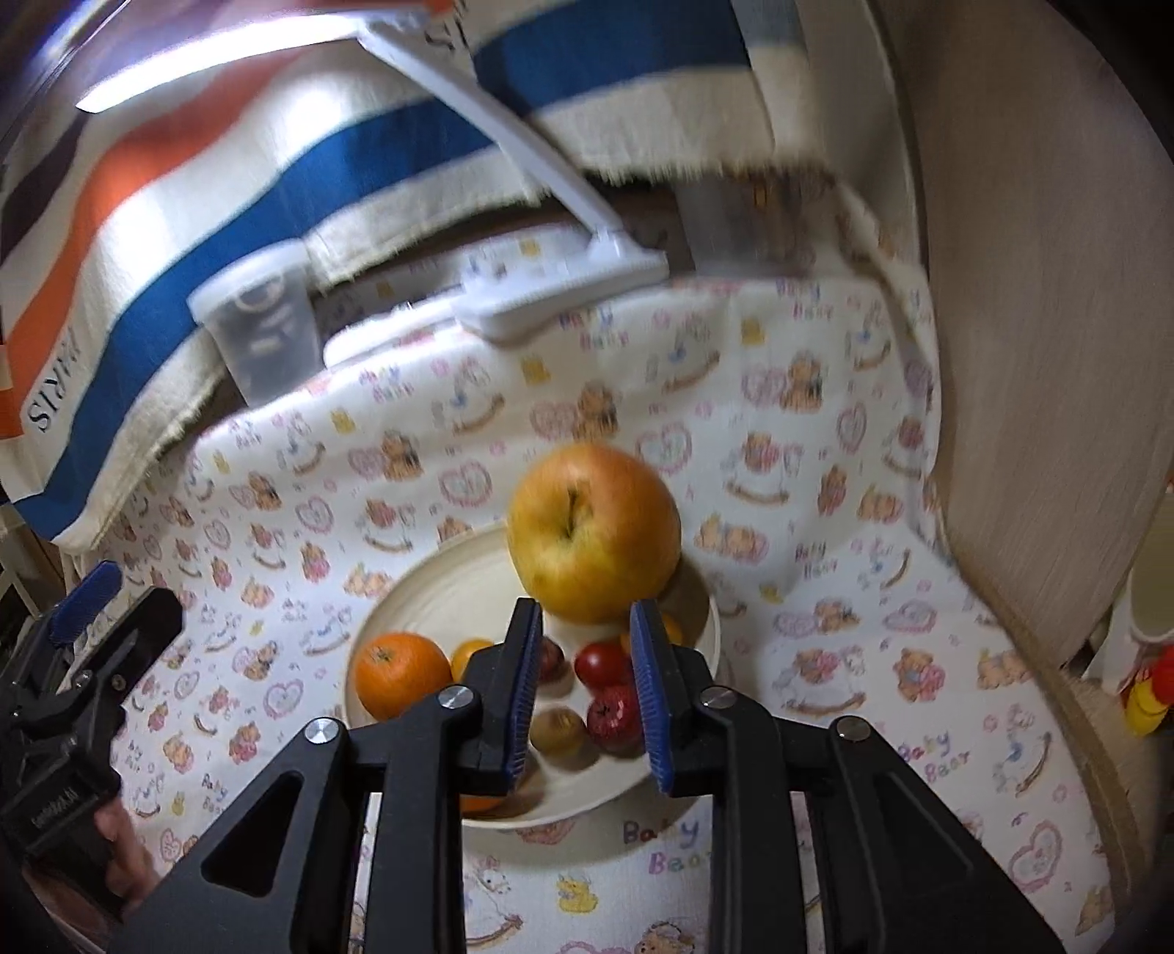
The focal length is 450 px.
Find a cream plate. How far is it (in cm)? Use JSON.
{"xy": [458, 594], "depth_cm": 27.6}
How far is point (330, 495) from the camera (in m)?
0.299
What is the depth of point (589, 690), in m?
0.199
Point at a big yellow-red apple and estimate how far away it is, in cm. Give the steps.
Location: (593, 525)
Opposite edges: (593, 444), (593, 623)
Span in the image = 623 - 444 = 179 px
True span ≈ 8.2 cm
Depth = focal length × true span / span in the image = 450 × 8.2 / 179 = 20.6 cm
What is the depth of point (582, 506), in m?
0.194
